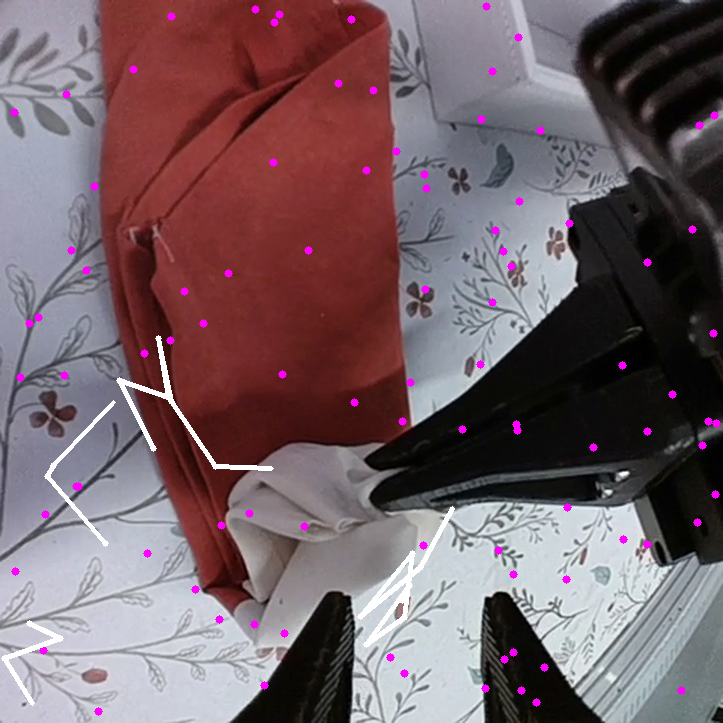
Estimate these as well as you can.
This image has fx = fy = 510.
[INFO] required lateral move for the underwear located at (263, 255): Left.
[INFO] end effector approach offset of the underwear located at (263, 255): 7.2 centimetres.
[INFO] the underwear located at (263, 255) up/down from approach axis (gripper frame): Up by 5.3 centimetres.
